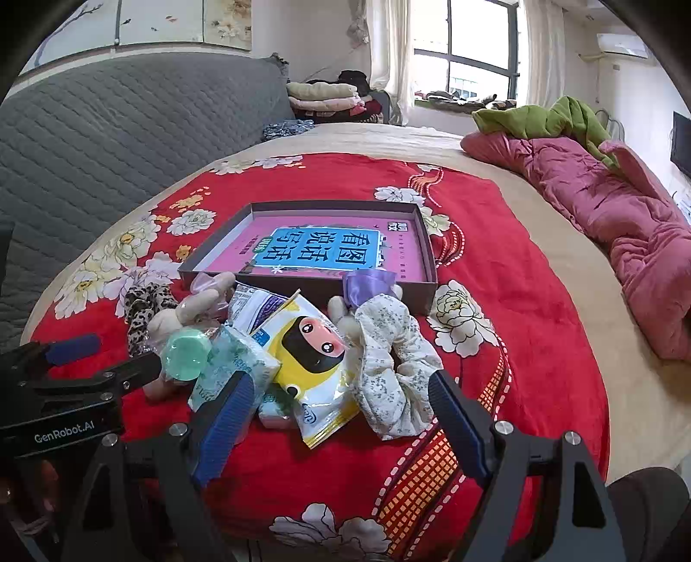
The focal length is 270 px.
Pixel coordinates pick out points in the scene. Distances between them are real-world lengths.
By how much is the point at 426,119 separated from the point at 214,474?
3068mm

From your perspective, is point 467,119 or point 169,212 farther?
point 467,119

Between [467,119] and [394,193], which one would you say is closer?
[394,193]

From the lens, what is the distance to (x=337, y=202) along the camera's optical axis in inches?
17.14

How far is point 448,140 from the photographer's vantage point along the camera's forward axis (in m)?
1.174

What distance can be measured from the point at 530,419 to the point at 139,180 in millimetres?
992

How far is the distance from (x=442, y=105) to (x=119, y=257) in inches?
118.32

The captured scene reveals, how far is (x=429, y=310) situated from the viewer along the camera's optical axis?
26.7 centimetres

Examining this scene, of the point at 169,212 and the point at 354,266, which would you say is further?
the point at 169,212

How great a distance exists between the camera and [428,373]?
0.171 m

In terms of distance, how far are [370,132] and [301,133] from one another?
385 mm

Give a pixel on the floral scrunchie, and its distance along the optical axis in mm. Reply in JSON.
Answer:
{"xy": [389, 381], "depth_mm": 160}

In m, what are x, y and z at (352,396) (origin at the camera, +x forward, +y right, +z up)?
(0.168, 0.006, -0.062)

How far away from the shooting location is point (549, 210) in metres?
0.550

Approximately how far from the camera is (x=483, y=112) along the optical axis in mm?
737

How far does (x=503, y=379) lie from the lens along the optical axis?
0.598 ft

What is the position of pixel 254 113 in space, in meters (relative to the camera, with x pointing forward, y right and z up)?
(1.101, -0.477, 1.016)

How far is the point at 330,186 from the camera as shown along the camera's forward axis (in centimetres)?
54.4

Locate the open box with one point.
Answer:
(426, 254)
